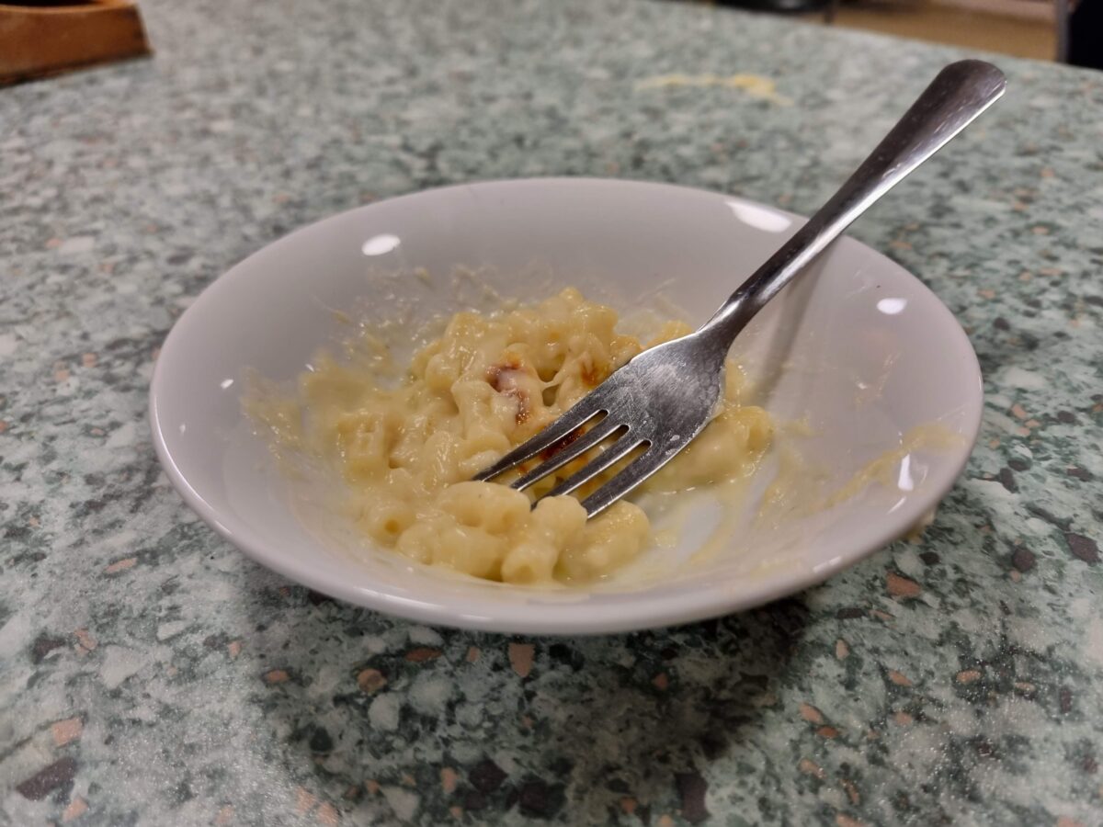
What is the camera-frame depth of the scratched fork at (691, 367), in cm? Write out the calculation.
Opposite edges: (522, 490), (1003, 71)
Actual span across the line of sight ≈ 16.2 cm
Span in pixels = √((1003 − 522)² + (490 − 71)²) = 638 px
Focal length ≈ 830 px
Distance from the camera = focal length × actual span ÷ span in pixels = 830 × 16.2 ÷ 638 = 21.1 cm
